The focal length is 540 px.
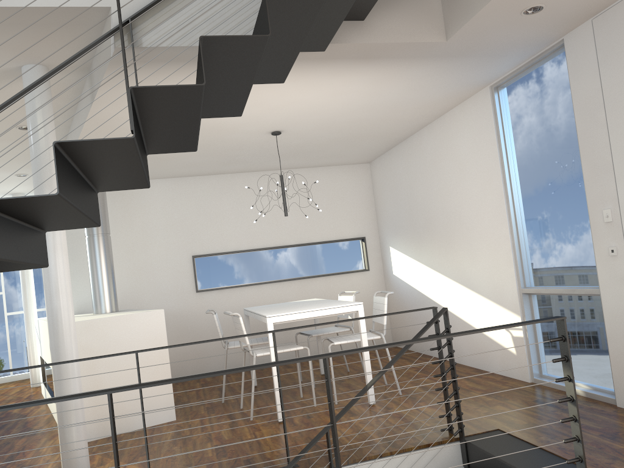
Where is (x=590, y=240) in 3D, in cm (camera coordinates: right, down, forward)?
(169, -5, 328)

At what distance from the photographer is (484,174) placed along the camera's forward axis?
419 centimetres

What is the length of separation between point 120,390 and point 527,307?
3130 millimetres

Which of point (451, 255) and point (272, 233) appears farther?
point (272, 233)

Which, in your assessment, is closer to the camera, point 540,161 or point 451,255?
point 540,161

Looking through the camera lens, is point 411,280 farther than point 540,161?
Yes

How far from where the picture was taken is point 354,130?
4.83 m

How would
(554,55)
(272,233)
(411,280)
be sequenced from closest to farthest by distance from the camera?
(554,55) < (411,280) < (272,233)

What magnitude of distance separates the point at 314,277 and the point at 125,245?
2107 mm

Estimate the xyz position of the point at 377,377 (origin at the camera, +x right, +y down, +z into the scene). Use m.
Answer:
(0.34, 0.67, 2.80)

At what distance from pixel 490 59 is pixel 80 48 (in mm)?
2485

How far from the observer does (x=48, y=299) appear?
3.13 m

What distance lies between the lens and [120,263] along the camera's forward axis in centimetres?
576

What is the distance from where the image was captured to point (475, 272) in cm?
446

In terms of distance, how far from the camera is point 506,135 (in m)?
3.97

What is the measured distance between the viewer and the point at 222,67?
2118 millimetres

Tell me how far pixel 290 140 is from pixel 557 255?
8.16ft

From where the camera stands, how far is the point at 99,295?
4.88m

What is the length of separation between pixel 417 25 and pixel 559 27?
809 millimetres

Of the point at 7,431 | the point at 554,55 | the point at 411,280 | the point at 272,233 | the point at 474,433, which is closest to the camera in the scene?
the point at 474,433

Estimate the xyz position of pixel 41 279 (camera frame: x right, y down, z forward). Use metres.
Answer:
(-3.87, 0.45, 7.71)

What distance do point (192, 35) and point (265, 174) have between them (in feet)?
11.4

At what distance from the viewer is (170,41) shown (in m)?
2.71
